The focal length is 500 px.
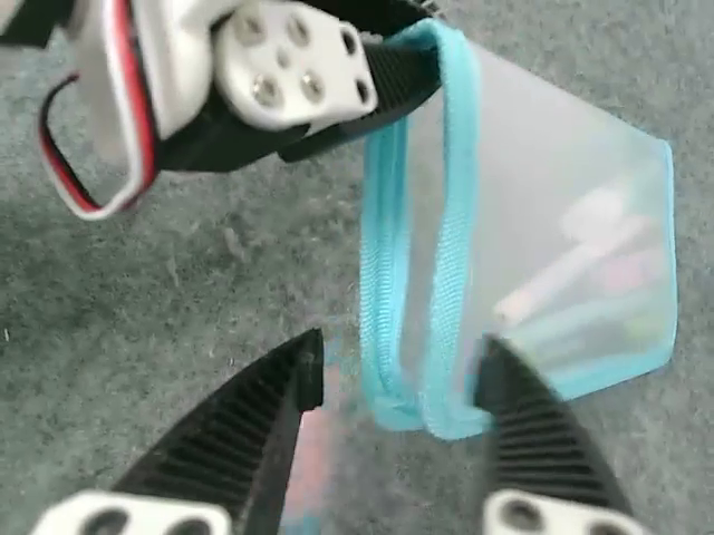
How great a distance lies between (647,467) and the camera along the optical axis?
0.272 m

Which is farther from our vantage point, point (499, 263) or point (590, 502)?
point (499, 263)

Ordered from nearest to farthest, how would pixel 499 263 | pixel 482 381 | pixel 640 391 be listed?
pixel 482 381, pixel 499 263, pixel 640 391

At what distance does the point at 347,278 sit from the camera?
244 mm

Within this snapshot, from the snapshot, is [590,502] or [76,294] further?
[76,294]

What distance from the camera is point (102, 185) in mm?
222

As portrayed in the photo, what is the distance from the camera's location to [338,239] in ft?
0.806

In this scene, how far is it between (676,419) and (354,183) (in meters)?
0.221

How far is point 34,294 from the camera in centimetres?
20.8

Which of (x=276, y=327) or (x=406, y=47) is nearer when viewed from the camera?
(x=406, y=47)

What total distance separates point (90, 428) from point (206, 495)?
0.157 m

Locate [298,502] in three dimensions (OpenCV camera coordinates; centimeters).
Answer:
(-3.1, 10.4, 22.4)

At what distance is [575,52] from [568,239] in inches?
4.82

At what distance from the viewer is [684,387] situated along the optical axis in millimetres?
285

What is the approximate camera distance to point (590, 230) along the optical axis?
26.5cm

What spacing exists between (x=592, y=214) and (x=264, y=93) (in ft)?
0.733

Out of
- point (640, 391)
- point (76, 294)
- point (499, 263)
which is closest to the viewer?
point (76, 294)

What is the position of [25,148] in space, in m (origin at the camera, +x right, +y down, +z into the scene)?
(-0.147, -0.051, 0.215)

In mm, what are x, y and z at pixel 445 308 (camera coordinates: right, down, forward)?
(24, 13, 157)

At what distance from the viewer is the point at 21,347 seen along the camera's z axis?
0.672 ft

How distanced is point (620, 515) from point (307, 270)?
7.13 inches

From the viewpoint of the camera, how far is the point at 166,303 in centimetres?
22.2

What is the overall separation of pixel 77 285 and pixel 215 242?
0.059m
